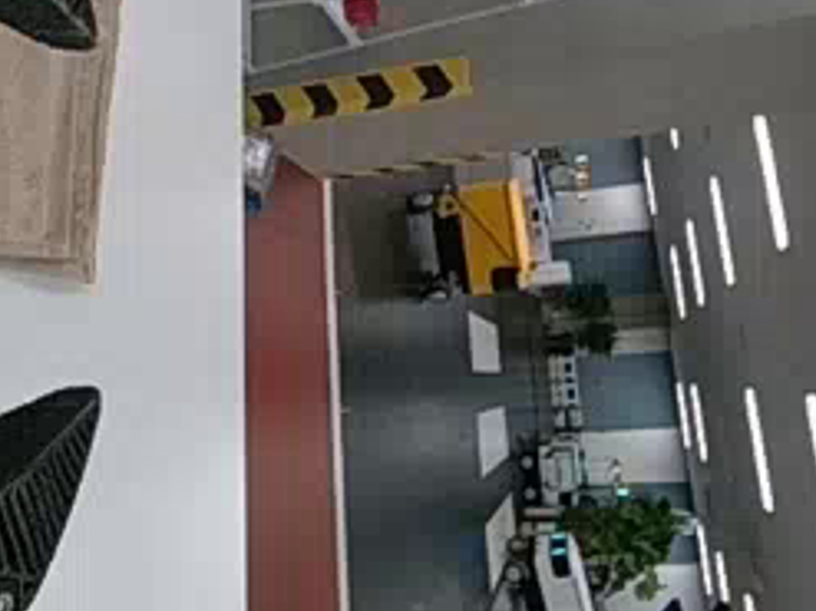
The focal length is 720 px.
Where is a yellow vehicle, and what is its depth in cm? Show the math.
Location: (470, 242)
Opposite edges: (462, 186), (479, 294)
Apparent size = sqrt((479 - 462)**2 + (294 - 186)**2) = 109 px
Real size ~ 72.4 cm
Distance = focal length * real size / apparent size = 720 * 72.4 / 109 = 478.2 cm
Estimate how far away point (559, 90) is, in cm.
232.0
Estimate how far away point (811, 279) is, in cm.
533.4
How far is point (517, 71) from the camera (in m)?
2.184
